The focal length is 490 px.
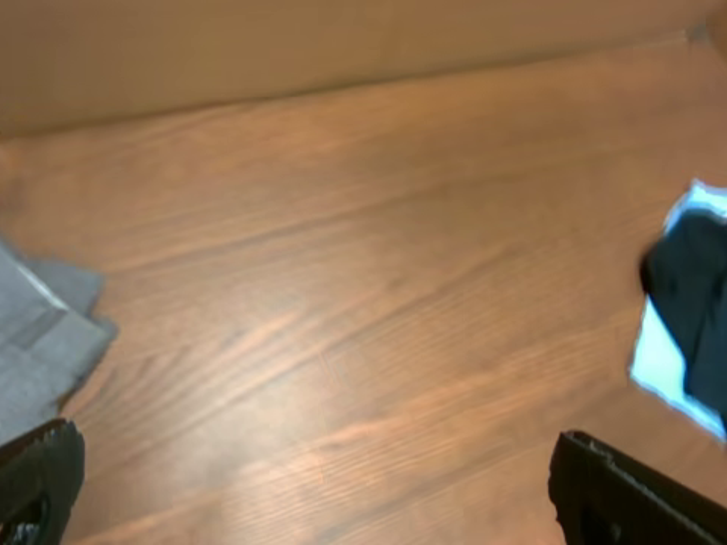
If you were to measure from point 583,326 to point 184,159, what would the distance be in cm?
49.4

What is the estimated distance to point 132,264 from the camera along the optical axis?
1.482 feet

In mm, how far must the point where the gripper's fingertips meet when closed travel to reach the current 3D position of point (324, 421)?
380

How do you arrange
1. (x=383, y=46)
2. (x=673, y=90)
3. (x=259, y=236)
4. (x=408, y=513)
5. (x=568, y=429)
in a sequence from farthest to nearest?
(x=673, y=90)
(x=383, y=46)
(x=568, y=429)
(x=259, y=236)
(x=408, y=513)

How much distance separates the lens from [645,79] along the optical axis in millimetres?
833

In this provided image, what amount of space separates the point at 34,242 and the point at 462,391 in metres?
0.442

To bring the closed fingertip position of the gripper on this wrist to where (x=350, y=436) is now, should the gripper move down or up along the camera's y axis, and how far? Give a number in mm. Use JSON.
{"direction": "down", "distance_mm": 120}

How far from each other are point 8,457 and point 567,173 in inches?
28.39

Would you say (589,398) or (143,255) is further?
(589,398)

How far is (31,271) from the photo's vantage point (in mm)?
363

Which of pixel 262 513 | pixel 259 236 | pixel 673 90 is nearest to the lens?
pixel 262 513

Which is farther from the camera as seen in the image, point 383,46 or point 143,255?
point 383,46

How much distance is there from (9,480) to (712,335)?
75.3cm

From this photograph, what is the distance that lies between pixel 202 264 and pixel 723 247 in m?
0.692

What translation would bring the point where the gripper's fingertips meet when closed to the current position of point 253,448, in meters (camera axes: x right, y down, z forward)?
(-0.088, 0.123, 0.334)

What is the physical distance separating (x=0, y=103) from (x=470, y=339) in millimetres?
515

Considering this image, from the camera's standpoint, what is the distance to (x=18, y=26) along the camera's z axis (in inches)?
14.10

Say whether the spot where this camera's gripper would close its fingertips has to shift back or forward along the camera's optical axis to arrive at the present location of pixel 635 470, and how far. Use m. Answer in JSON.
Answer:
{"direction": "back", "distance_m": 0.017}

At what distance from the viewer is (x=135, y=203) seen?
47.3 centimetres

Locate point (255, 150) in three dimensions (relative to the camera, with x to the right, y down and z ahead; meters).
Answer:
(-0.122, -0.136, 0.542)

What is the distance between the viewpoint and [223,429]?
1.398ft

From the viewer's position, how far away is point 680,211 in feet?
2.388

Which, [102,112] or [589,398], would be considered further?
[589,398]

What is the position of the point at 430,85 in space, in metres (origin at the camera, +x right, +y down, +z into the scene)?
(0.089, -0.251, 0.670)

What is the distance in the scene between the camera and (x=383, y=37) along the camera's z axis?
22.33 inches

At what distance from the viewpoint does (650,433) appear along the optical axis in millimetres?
577

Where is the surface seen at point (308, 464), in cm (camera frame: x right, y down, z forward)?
(-5.1, 17.3, 44.0)
